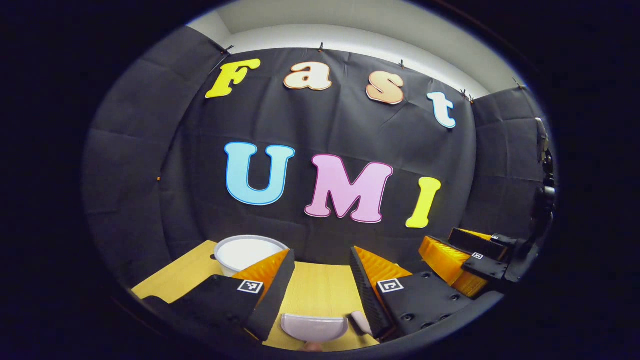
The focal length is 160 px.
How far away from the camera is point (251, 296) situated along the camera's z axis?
5.4cm

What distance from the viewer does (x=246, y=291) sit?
5.8cm

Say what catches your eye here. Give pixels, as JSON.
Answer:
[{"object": "white garbage bin", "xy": [246, 253]}, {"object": "dustpan", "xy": [314, 327]}]

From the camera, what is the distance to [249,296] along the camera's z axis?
2.13 inches

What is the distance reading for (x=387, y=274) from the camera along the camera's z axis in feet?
0.254

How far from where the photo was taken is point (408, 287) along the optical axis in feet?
0.184
